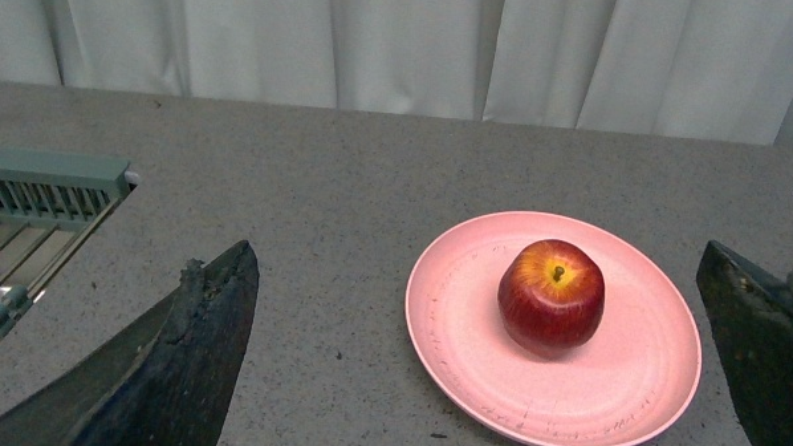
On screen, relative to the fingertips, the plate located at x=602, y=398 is lower.
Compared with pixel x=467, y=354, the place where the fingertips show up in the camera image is higher.
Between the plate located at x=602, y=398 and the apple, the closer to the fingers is the apple.
